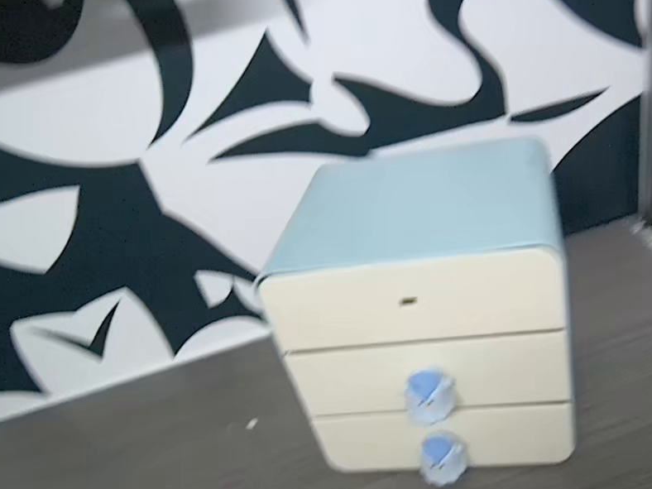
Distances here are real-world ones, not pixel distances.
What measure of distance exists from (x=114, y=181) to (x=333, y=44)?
8.50 inches

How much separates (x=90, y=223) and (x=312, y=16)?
254 millimetres

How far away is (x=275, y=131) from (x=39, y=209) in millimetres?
203

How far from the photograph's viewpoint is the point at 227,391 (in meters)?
0.522

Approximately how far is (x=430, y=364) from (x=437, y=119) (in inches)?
10.47

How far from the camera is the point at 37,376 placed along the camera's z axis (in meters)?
0.604

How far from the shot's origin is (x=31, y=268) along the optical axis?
0.564m

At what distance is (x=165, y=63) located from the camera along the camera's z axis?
1.639 feet

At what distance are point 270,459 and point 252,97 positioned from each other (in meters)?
0.278

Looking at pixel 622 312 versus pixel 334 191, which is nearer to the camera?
pixel 334 191

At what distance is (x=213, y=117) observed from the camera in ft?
1.694

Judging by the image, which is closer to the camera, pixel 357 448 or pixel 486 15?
pixel 357 448

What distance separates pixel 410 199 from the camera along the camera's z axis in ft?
1.149

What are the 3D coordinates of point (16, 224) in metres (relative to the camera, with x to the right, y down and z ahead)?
(-0.247, -0.013, 0.548)

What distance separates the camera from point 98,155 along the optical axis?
1.730 ft

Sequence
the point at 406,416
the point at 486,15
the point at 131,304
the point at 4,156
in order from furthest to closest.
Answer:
the point at 131,304, the point at 4,156, the point at 486,15, the point at 406,416

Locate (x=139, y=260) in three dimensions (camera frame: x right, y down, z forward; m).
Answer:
(-0.159, 0.016, 0.563)

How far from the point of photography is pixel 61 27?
0.489 meters

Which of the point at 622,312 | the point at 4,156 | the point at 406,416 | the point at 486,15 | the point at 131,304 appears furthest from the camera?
the point at 131,304

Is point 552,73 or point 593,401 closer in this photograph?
point 593,401

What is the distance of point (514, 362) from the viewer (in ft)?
1.005

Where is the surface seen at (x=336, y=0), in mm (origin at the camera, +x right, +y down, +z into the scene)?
(14, -185, 479)

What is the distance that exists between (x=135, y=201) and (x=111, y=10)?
0.470ft
